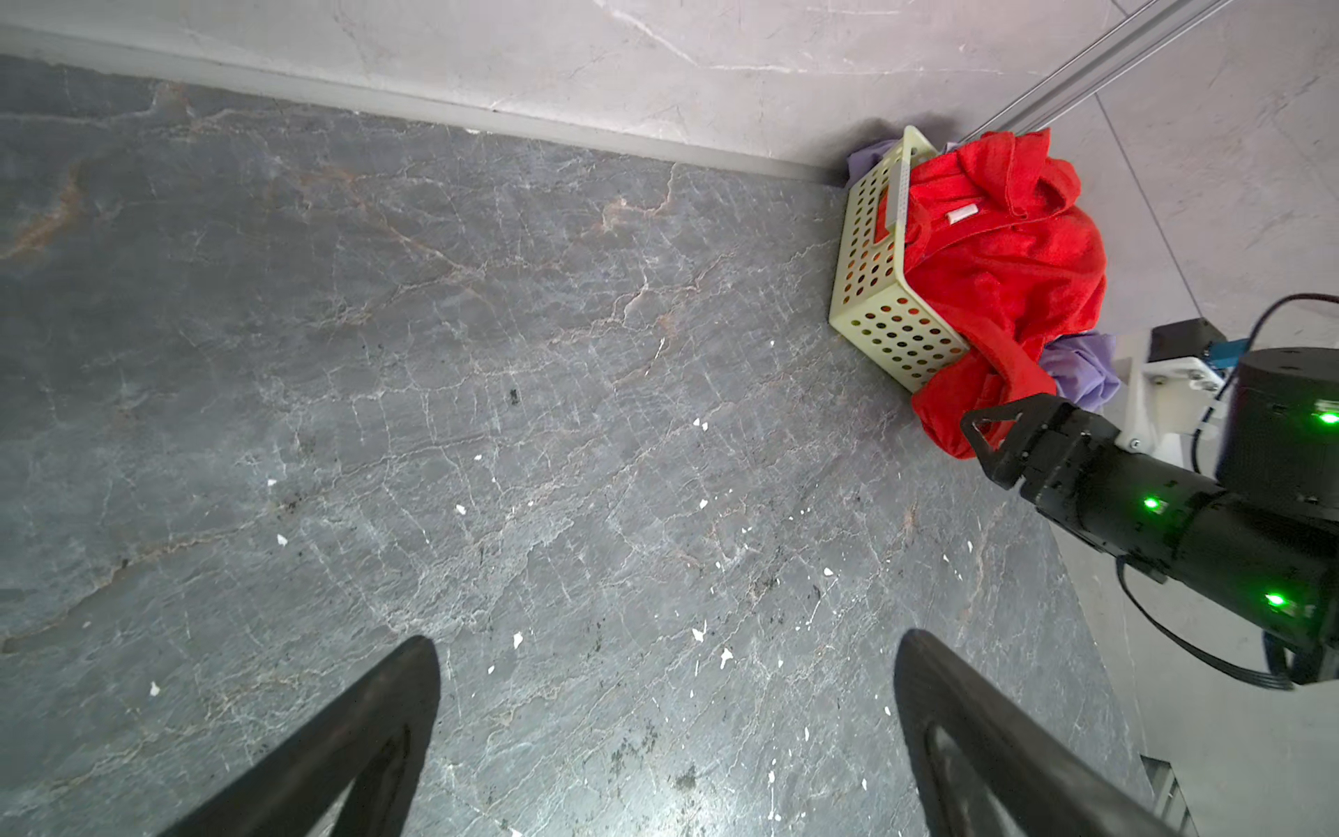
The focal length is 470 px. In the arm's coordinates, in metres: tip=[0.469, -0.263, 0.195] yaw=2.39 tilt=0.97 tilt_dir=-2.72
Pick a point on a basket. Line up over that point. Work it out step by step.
Basket: pixel (881, 315)
Going straight down, the gripper lands at: (491, 640)
Error right in the image ≈ 0.296 m
Error up in the image ≈ 0.241 m
Image right, in the arm's axes = (cos(yaw), sin(yaw)) = (cos(2.39), sin(2.39)) = (-0.731, 0.683)
Image up, in the arm's axes = (-sin(yaw), cos(yaw)) = (-0.683, -0.731)
Move = error right · image right + error up · image up = 0.296 · (-0.731, 0.683) + 0.241 · (-0.683, -0.731) = (-0.381, 0.026) m
Goal = tip + move = (0.469, -0.263) + (-0.381, 0.026) = (0.088, -0.237) m
Distance to move = √((-0.381)² + 0.026²) = 0.382 m
Lined up already (within 0.02 m)? 0.382 ≥ 0.02, so no
